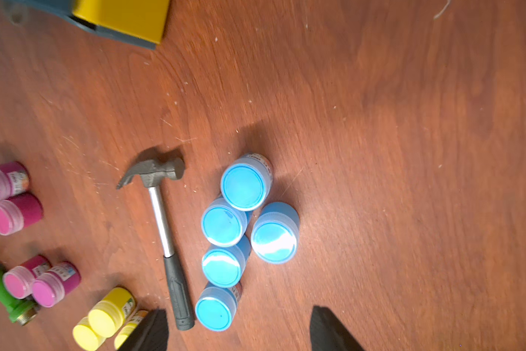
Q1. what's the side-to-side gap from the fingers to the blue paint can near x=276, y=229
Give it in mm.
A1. right: 23 mm

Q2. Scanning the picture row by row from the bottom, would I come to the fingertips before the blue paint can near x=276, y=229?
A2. yes

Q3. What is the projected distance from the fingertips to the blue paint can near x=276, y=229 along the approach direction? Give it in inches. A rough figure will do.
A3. about 3 in

